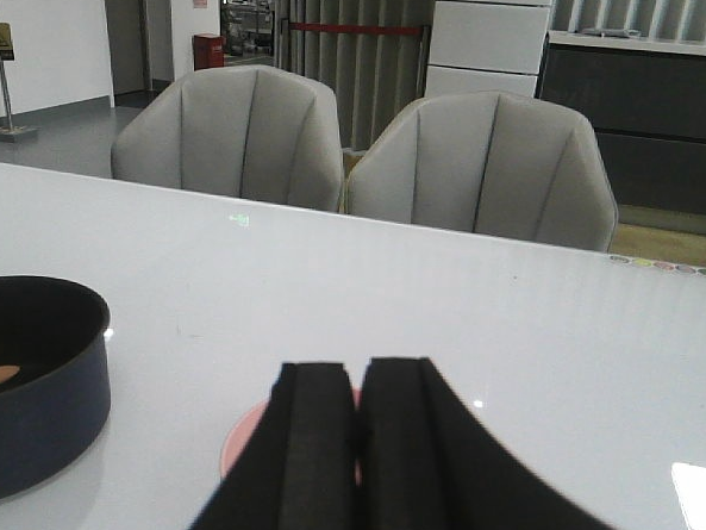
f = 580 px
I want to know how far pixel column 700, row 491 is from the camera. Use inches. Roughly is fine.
~17 inches
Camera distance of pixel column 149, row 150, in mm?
~1194 millimetres
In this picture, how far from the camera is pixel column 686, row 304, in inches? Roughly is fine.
~28 inches
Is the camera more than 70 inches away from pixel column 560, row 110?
nope
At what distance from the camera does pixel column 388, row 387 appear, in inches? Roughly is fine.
~4 inches
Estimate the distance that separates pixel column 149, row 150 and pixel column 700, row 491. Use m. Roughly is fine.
~1.09 metres
